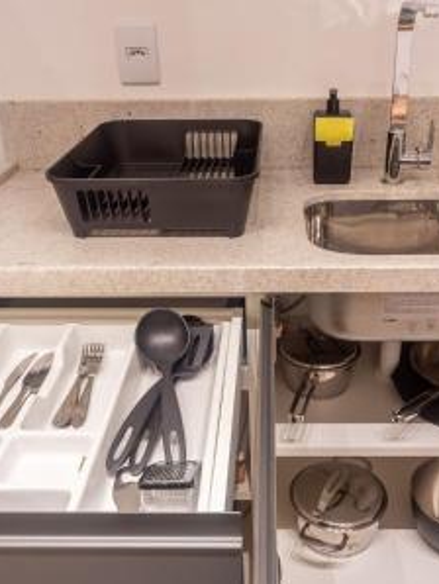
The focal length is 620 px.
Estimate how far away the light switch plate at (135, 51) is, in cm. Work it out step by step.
Edge pixels: (138, 23), (138, 85)
True size parallel to the image plane ≈ 12.0 cm
Size in pixels = 85 − 23 = 62 px
Depth = focal length × true size / size in pixels = 620 × 12.0 / 62 = 120.0 cm
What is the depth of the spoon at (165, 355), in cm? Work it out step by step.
Edge pixels: (167, 308), (167, 463)
True size parallel to the image plane ≈ 20.5 cm
Size in pixels = 463 − 308 = 155 px
Depth = focal length × true size / size in pixels = 620 × 20.5 / 155 = 82.0 cm
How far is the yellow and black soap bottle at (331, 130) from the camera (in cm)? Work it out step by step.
Edge pixels: (333, 88), (333, 184)
True size parallel to the image plane ≈ 17.9 cm
Size in pixels = 184 − 88 = 96 px
Depth = focal length × true size / size in pixels = 620 × 17.9 / 96 = 115.6 cm
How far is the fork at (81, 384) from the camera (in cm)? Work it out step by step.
Edge pixels: (99, 342), (64, 428)
True size parallel to the image plane ≈ 11.7 cm
Size in pixels = √((99 − 64)² + (428 − 342)²) = 93 px
Depth = focal length × true size / size in pixels = 620 × 11.7 / 93 = 78.0 cm
